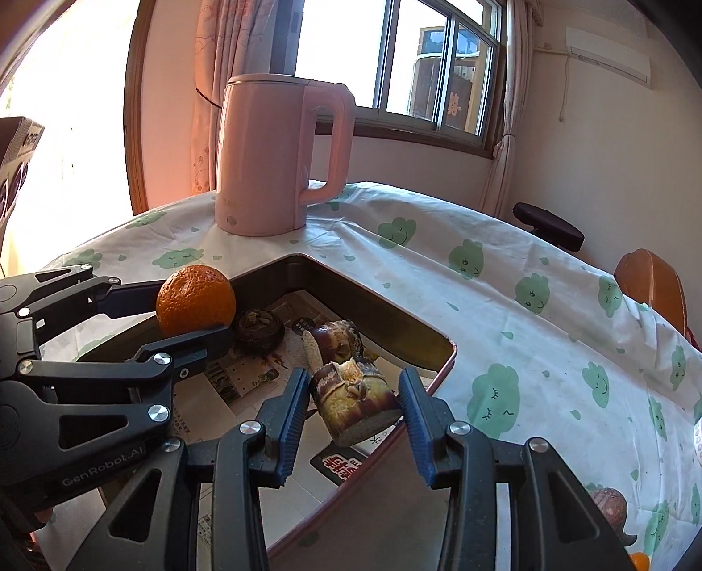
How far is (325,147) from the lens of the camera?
1.090 metres

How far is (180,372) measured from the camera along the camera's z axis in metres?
0.094

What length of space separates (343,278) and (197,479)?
0.160 m

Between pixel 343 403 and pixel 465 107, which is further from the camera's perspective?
pixel 465 107

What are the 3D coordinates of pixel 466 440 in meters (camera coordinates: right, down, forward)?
(0.034, 0.044, 0.065)

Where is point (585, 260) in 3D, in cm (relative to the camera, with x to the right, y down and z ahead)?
(195.2, -25.0, 165.5)

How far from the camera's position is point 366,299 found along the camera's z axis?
0.627ft

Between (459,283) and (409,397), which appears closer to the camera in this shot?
(409,397)

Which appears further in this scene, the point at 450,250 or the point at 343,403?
the point at 450,250

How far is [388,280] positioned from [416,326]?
0.112m

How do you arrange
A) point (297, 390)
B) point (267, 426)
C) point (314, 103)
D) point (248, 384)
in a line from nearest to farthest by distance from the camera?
point (267, 426)
point (297, 390)
point (248, 384)
point (314, 103)

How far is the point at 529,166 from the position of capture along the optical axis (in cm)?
181.1

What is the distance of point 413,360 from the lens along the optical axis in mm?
183

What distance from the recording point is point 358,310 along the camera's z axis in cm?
20.2

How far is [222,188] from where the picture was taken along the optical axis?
325 mm

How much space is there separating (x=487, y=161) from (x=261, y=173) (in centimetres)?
212.4

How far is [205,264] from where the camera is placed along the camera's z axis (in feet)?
0.901

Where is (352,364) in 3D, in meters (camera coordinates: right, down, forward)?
(0.001, 0.032, 0.109)

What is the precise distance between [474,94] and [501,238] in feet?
6.692

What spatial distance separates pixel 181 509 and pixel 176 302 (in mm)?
99

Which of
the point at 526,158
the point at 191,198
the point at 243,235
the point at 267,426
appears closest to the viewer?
the point at 267,426

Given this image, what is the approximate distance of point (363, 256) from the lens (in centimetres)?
31.2

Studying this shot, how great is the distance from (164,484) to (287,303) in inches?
7.42
